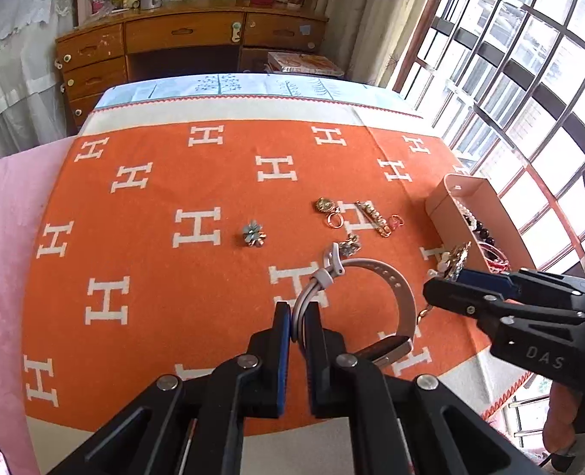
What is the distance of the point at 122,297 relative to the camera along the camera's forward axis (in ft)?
0.627

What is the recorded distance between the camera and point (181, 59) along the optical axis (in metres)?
0.866

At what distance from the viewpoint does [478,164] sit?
2.015 feet

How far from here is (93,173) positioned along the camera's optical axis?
10.04 inches

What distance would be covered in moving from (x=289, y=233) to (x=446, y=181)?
230mm

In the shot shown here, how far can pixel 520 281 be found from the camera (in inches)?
5.38

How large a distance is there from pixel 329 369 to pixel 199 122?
1.194ft

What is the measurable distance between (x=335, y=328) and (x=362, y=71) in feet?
2.629

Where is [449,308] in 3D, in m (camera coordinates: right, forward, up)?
(0.099, 0.140, -0.045)

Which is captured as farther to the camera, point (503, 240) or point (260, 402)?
point (503, 240)

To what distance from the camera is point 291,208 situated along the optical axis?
27.7 cm

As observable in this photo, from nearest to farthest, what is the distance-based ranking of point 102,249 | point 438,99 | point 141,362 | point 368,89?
point 141,362, point 102,249, point 368,89, point 438,99

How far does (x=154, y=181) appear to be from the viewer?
0.265 meters

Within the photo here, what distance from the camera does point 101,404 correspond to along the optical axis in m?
0.137

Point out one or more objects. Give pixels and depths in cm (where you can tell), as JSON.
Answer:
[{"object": "wooden dresser", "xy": [177, 46], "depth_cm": 78.1}, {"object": "comb", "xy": [455, 259], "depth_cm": 17.1}, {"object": "pink tray", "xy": [471, 204]}, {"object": "pale pink watch band", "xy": [406, 306]}]

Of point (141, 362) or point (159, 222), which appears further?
point (159, 222)

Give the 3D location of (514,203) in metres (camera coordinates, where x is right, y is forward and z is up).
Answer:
(0.598, 0.515, 0.092)

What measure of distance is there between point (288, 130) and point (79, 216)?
298 millimetres
